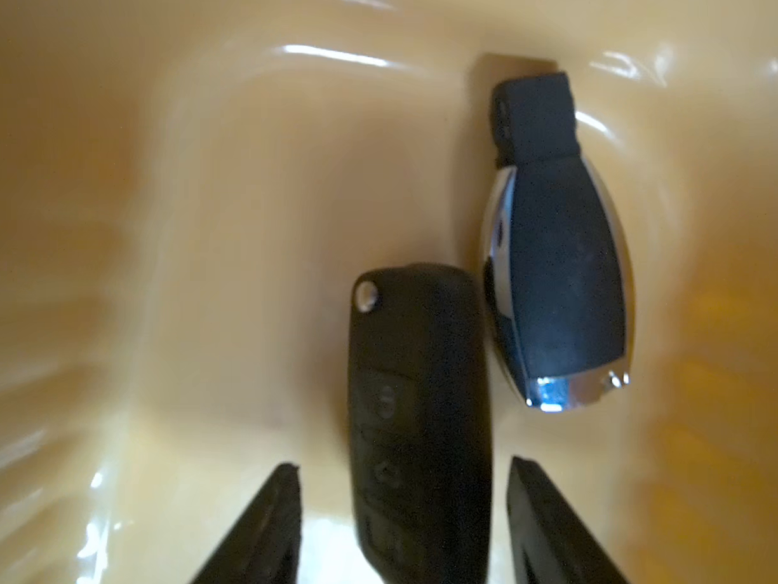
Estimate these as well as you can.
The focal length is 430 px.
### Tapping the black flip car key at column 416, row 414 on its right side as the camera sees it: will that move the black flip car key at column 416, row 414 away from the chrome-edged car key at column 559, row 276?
Yes

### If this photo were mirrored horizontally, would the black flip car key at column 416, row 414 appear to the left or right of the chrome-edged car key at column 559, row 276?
Right

